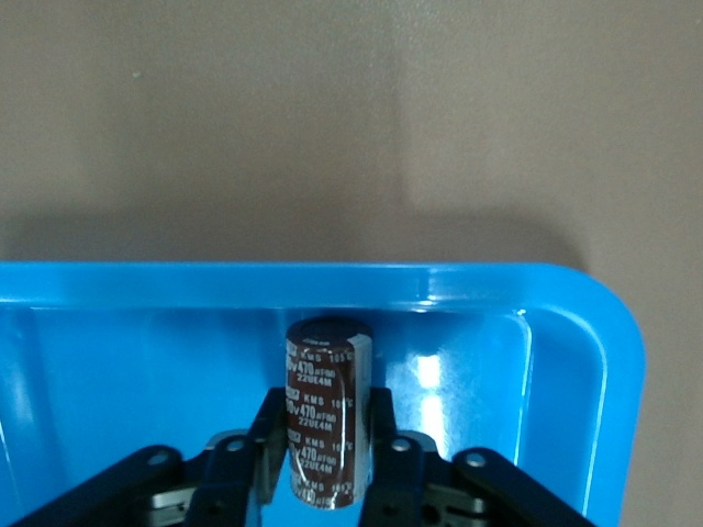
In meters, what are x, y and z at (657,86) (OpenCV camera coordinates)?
(0.098, -0.059, 0.137)

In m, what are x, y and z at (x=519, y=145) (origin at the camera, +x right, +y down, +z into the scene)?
(0.055, -0.042, 0.143)

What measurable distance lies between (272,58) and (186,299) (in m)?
0.08

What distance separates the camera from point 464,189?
0.15m

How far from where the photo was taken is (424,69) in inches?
5.46

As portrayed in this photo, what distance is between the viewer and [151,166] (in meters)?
0.15

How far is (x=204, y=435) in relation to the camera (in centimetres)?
17.4

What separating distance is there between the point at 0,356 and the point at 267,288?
12.5 centimetres

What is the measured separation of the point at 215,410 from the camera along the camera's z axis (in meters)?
0.17

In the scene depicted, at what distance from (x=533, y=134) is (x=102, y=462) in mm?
214

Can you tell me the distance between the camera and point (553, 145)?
0.14 meters

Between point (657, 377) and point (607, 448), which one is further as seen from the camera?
point (657, 377)

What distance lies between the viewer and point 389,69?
13.9 centimetres

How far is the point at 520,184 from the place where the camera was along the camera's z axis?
14.7 cm

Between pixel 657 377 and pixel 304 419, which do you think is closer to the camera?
pixel 304 419

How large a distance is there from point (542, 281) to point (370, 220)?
6.1 cm

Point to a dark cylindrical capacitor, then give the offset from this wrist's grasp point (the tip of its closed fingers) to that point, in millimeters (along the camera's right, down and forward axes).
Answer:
[325,407], offset (1, -17, -28)

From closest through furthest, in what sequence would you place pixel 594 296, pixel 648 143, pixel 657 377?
1. pixel 594 296
2. pixel 648 143
3. pixel 657 377
